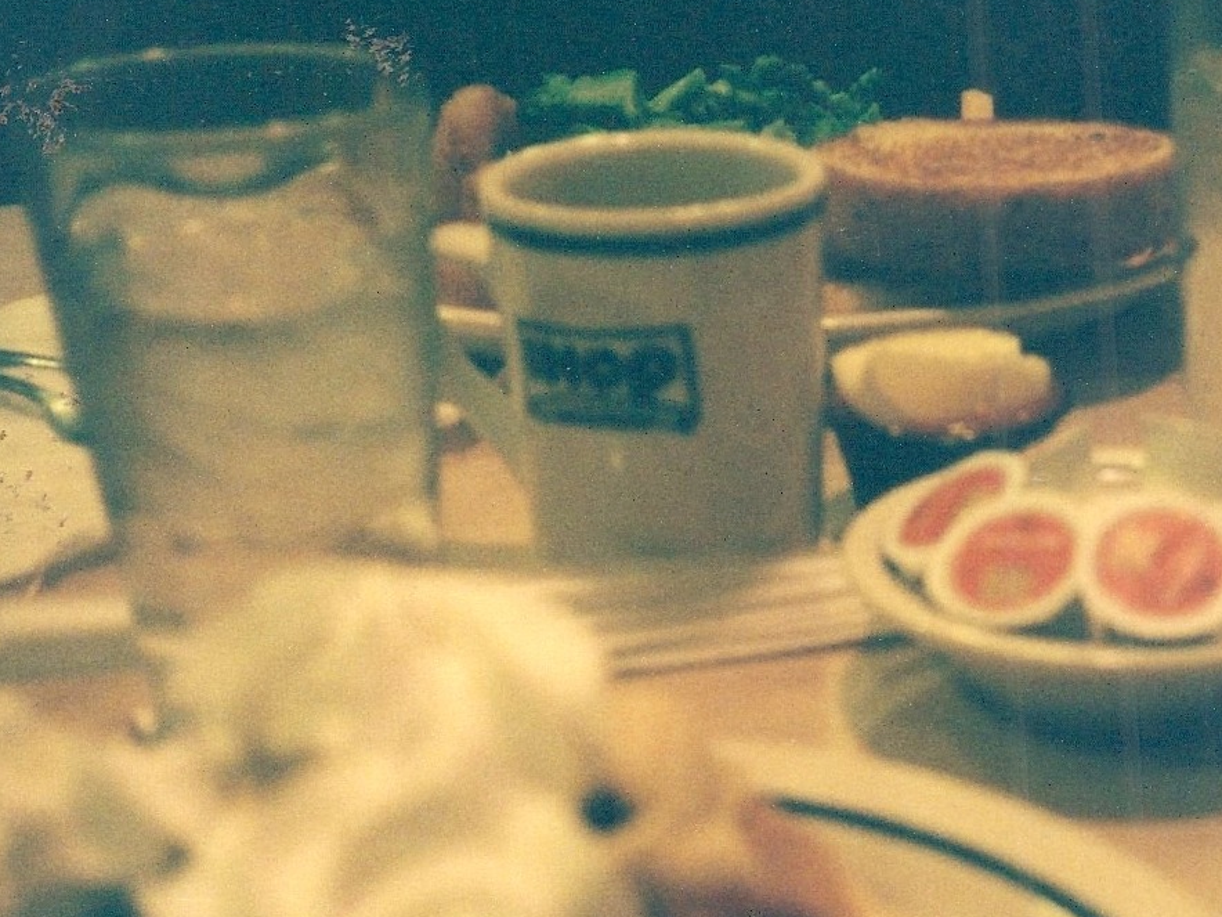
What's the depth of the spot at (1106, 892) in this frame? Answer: 14.9 inches.
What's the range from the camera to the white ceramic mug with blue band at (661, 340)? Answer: 20.0 inches.
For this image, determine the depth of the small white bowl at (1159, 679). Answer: 18.1 inches.
